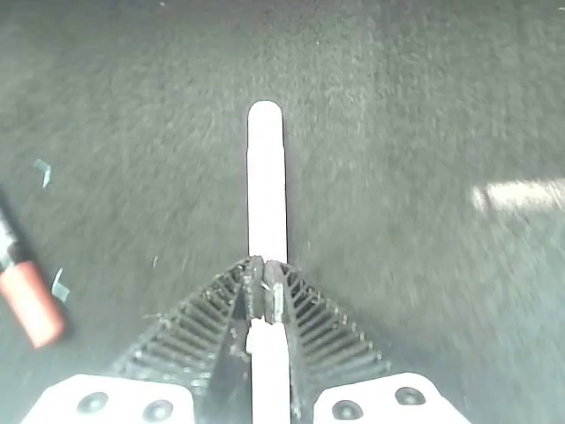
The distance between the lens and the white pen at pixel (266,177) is 5.7 inches.
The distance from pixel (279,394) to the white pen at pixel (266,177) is 2.9 inches.
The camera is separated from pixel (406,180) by 5.8 inches.
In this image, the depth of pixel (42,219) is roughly 5.8 inches.
